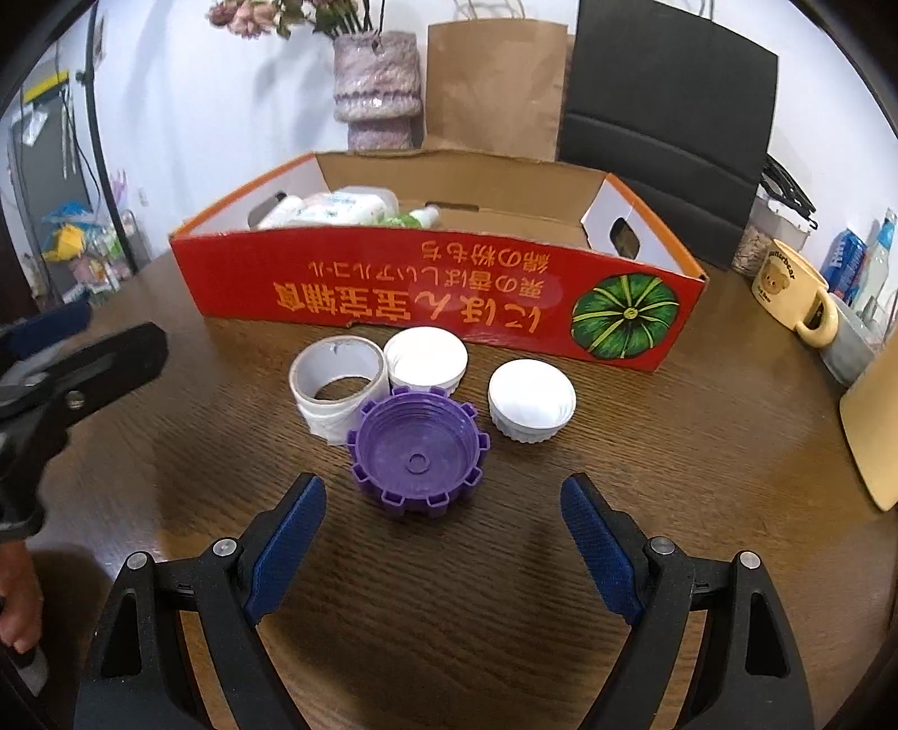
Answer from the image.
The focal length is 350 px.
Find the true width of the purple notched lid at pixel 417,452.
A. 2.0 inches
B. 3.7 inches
A
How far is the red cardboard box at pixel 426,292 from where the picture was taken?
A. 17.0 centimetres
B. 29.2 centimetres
A
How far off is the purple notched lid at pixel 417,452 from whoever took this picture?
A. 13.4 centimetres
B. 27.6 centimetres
A
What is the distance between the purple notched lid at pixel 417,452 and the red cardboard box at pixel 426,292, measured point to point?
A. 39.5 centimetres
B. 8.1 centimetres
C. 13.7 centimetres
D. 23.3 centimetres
B
